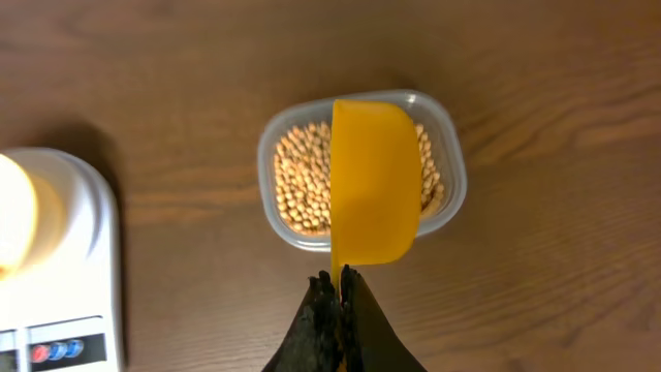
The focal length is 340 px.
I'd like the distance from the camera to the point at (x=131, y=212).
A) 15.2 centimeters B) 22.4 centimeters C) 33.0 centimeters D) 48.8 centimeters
C)
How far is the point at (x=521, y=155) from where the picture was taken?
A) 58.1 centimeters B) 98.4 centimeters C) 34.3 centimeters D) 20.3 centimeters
C)
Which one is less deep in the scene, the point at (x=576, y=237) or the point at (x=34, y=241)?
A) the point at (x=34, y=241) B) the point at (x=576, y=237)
A)
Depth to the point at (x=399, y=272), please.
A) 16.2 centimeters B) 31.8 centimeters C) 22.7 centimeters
B)
